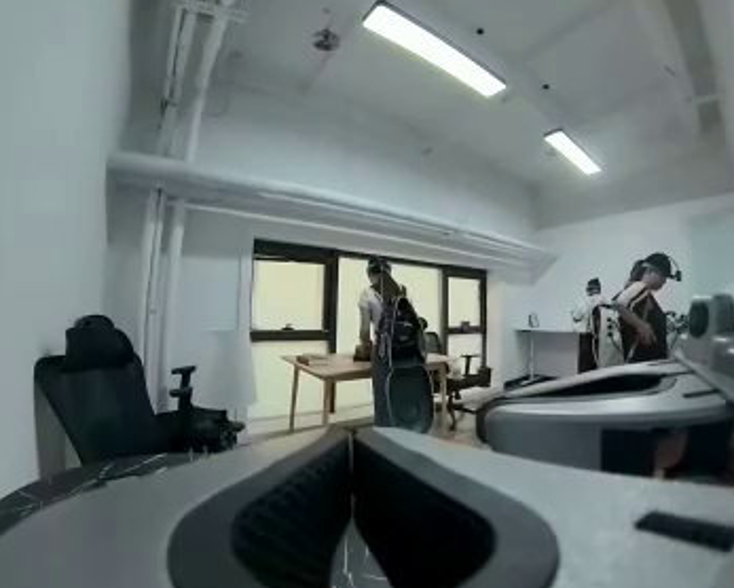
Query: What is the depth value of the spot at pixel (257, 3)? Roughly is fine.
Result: The depth is 182 centimeters.
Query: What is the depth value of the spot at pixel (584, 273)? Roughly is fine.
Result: The depth is 438 centimeters.
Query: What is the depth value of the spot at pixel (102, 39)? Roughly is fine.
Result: The depth is 91 centimeters.
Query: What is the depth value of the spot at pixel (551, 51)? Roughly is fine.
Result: The depth is 235 centimeters.
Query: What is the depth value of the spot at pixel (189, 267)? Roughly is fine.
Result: The depth is 241 centimeters.
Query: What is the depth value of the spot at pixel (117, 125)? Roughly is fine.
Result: The depth is 163 centimeters.
